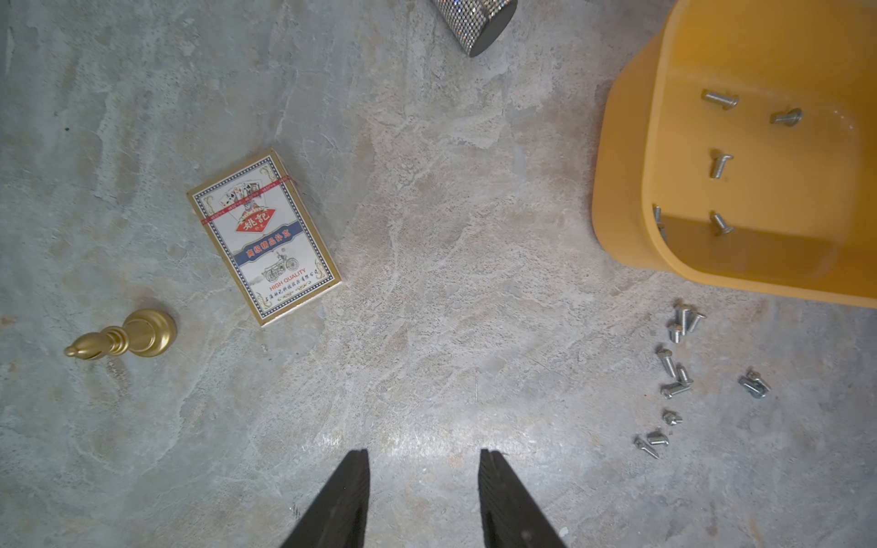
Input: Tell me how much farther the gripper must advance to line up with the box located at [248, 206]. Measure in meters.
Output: 0.123m
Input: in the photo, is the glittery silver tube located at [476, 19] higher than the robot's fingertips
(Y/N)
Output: Y
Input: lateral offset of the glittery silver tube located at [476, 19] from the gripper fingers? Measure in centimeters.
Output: Right 2.8cm
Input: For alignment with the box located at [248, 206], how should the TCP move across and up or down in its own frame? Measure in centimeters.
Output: Left 10.9cm; up 4.3cm
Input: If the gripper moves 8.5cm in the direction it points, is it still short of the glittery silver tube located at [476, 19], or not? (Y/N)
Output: Y
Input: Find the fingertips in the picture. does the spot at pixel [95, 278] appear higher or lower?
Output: Higher
